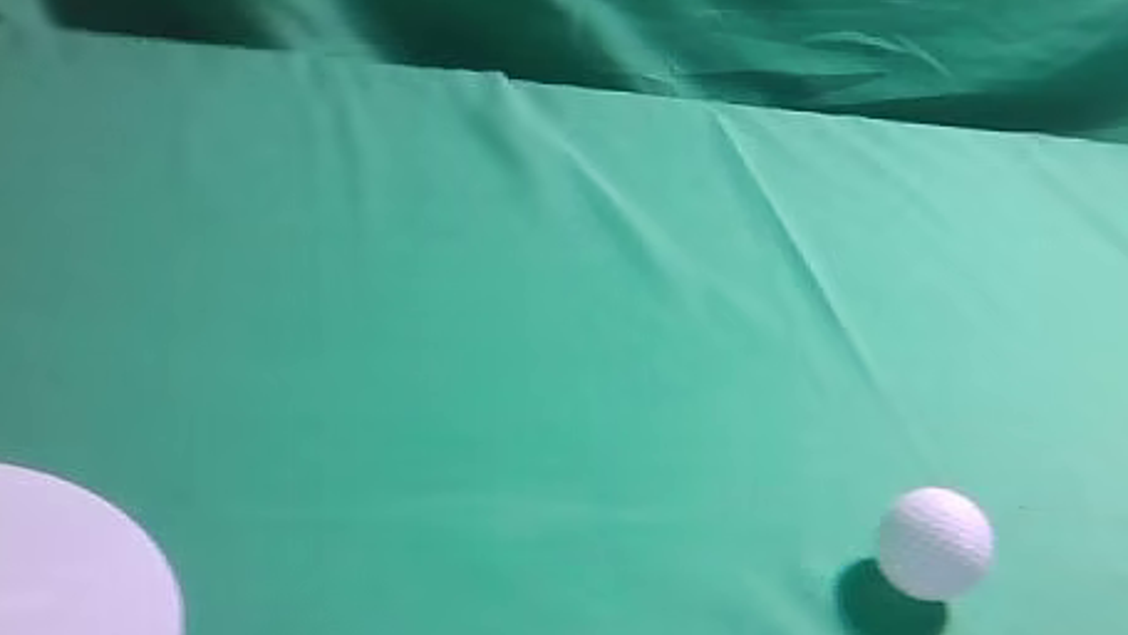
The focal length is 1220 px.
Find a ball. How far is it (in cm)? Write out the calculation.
Position in the image: (935, 539)
Opposite edges: (878, 543), (992, 543)
Apparent size = 992 - 878 = 114 px
Real size ≈ 3.8 cm
Depth = focal length * real size / apparent size = 1220 * 3.8 / 114 = 40.7 cm
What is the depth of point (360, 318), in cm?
50.5
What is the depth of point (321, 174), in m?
0.584
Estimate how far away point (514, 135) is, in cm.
65.6
